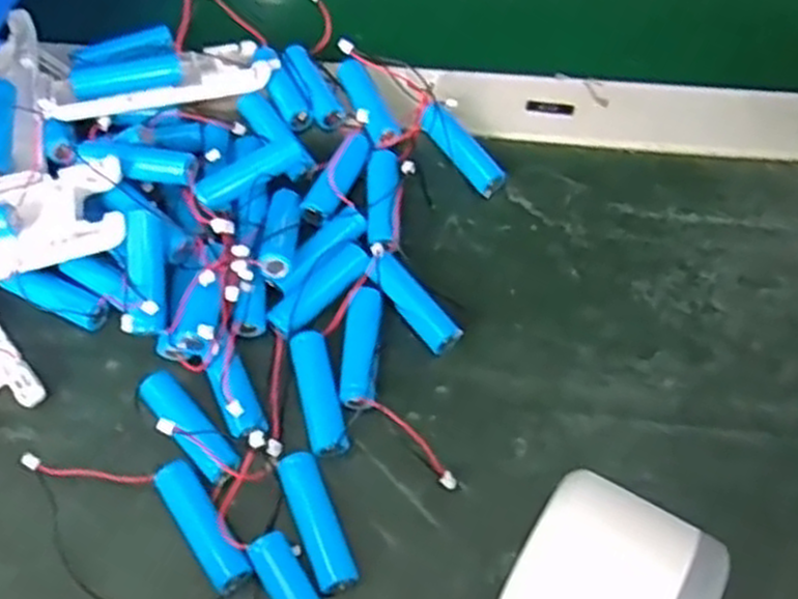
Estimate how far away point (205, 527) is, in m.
0.293
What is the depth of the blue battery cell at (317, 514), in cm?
30.3
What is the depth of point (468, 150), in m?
0.371
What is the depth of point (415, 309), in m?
0.336
